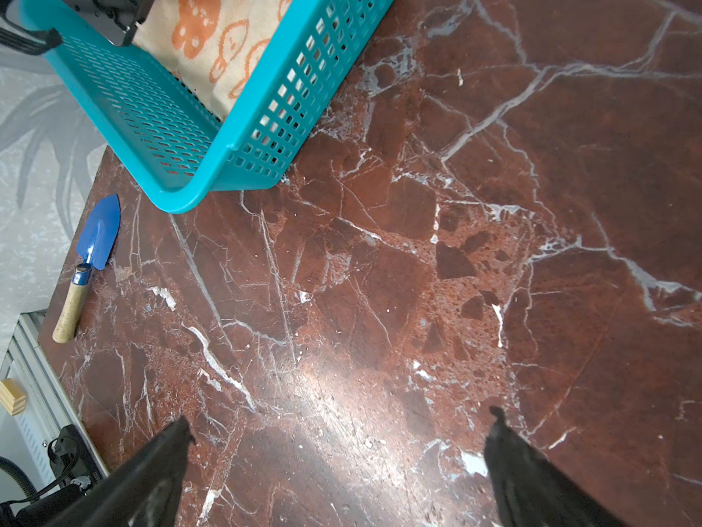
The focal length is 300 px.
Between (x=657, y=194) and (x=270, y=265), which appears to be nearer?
(x=657, y=194)

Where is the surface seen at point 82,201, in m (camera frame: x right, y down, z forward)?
(-0.438, -0.095, 0.458)

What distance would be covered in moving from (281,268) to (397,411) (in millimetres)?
150

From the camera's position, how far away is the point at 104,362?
37.5cm

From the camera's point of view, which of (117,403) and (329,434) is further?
(117,403)

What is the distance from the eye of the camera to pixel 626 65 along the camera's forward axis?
0.19 m

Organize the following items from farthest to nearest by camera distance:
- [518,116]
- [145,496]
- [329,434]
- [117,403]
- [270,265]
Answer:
[117,403]
[270,265]
[329,434]
[518,116]
[145,496]

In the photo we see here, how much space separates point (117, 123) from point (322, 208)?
173mm

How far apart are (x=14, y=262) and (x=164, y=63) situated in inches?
15.27

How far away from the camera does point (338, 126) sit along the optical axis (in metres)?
0.26

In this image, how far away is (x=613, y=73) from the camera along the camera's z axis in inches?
7.58

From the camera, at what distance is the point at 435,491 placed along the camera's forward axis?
0.717 feet

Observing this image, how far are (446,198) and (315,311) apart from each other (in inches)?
5.41

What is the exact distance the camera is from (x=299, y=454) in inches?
10.26

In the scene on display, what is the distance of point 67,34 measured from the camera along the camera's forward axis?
0.977 feet

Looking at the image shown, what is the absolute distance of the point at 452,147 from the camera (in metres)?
0.23

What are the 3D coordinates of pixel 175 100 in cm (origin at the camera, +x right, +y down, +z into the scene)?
(-18.9, -16.3, 30.8)
